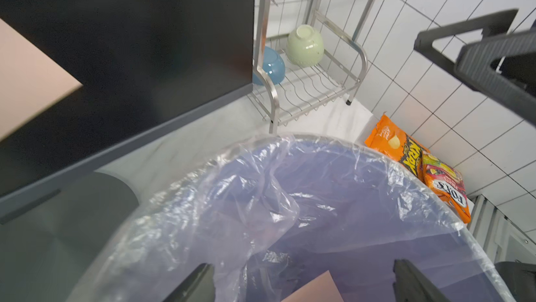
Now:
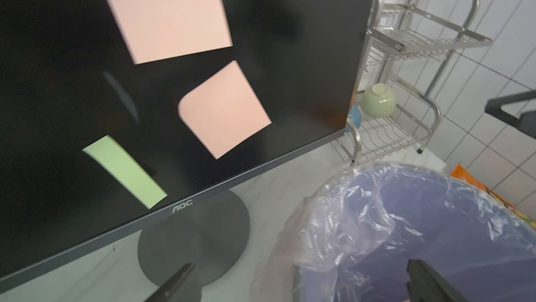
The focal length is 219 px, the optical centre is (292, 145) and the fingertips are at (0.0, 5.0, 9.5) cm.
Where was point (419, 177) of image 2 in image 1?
[322, 150]
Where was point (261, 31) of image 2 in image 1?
out of view
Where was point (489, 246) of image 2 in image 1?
[398, 224]
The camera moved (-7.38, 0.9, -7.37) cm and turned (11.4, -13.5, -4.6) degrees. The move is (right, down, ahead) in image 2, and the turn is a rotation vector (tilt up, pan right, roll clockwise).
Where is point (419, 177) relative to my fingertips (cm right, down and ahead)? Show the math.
Same point in image 1: (322, 150)
Lens distortion: small
Without the rotation = (322, 150) rotated by (-11.4, 13.5, 4.6) degrees = (377, 201)
Parallax in x = 377 − 419 = -42 px
Pixels from centre = 377 − 292 = 85 px
Depth = (focal length × move right − pixels from centre × move ahead) ÷ parallax = (219 × (-7.38) − 85 × (-7.37)) ÷ (-42) = (-1616.22 − (-626.45)) ÷ (-42) = -989.77 ÷ (-42) = 23.6 cm
Right of the camera ≈ 13.6 cm
Down from the camera ≈ 3.3 cm
From the fingertips = (right, down, depth) − fingertips = (13.6, 3.3, 23.6) − (0.0, 5.0, 9.5) = (13.6, -1.7, 14.1) cm
Between the fingers? no
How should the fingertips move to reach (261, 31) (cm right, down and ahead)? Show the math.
Same point in image 1: out of view, so can't triangulate
Depth ≈ 22.1 cm
Right of the camera ≈ -3.1 cm
Down from the camera ≈ -10.8 cm
From the fingertips = (right, down, depth) − fingertips = (-3.1, -10.8, 22.1) − (0.0, 5.0, 9.5) = (-3.1, -15.8, 12.6) cm
Between the fingers? no
